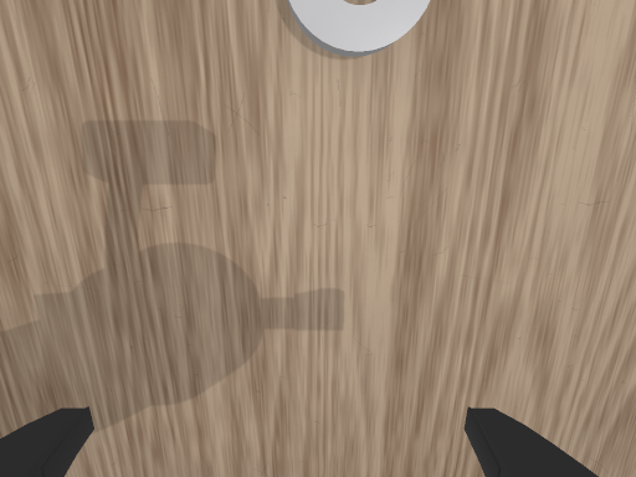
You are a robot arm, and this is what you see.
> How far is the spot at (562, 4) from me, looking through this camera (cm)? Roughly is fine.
19cm.
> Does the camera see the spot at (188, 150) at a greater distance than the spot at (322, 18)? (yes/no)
Yes.
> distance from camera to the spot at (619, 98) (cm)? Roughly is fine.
21cm.
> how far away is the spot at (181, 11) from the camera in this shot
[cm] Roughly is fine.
19cm.
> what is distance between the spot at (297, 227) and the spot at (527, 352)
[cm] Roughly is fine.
18cm.
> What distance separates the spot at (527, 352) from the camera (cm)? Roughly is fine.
26cm.
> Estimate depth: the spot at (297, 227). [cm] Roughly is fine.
23cm.
